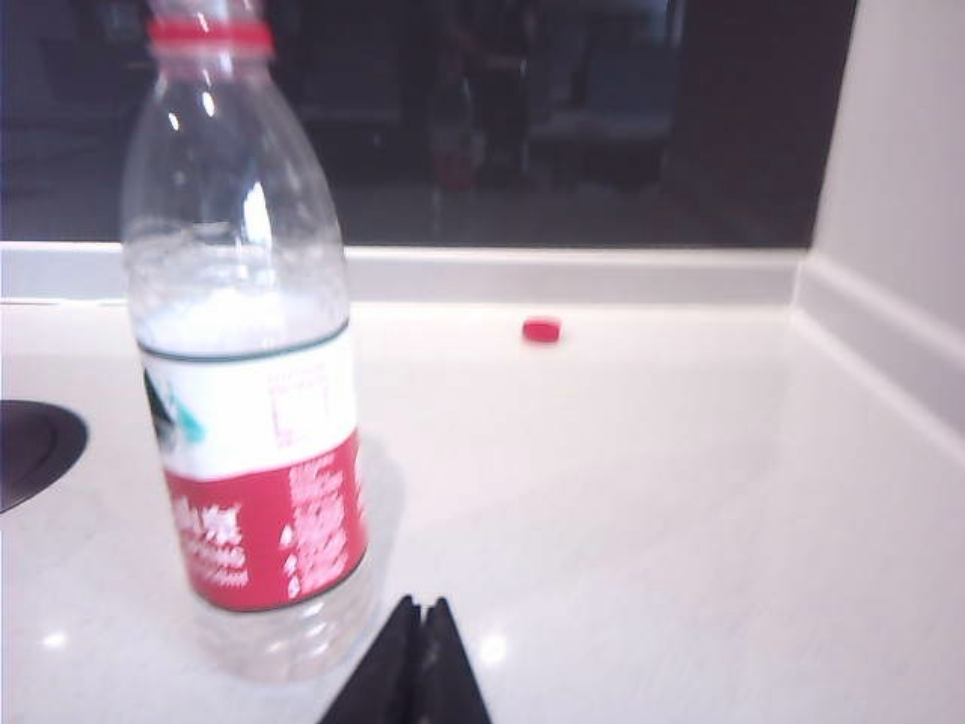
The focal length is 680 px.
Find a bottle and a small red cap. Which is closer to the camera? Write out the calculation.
Bottle: at (229, 225), depth ≈ 18.9 cm
Small red cap: at (540, 331), depth ≈ 58.1 cm
Comparison: 18.9 < 58.1
Closer to the camera: bottle
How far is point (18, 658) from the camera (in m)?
0.26
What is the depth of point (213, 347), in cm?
19.4
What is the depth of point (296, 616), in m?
0.23
